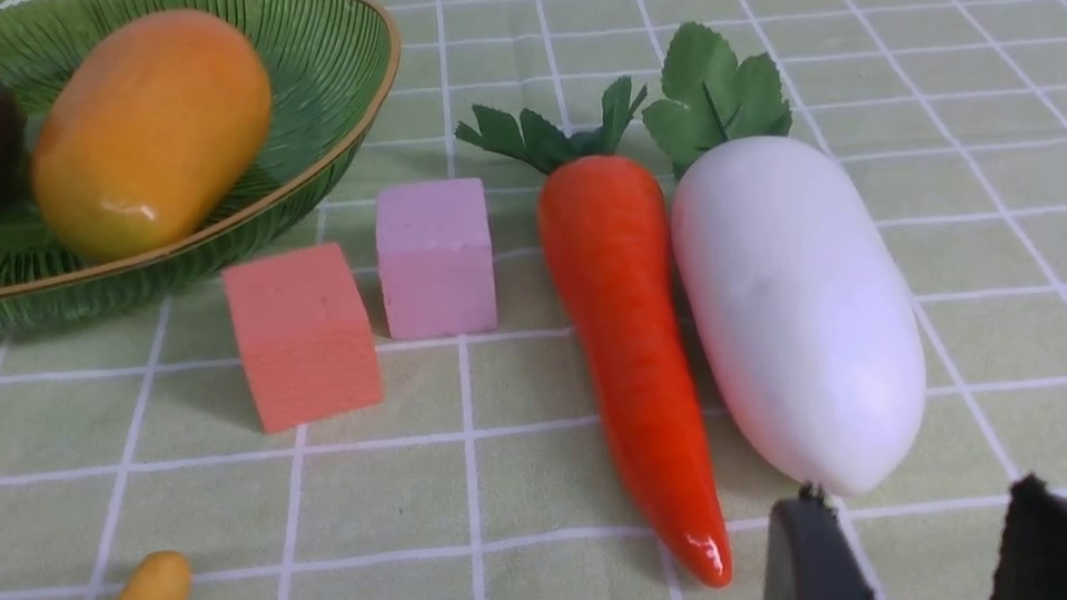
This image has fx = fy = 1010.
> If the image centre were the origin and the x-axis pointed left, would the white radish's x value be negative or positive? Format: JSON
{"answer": "negative"}
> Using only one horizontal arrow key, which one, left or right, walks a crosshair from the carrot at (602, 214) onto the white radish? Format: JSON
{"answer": "right"}
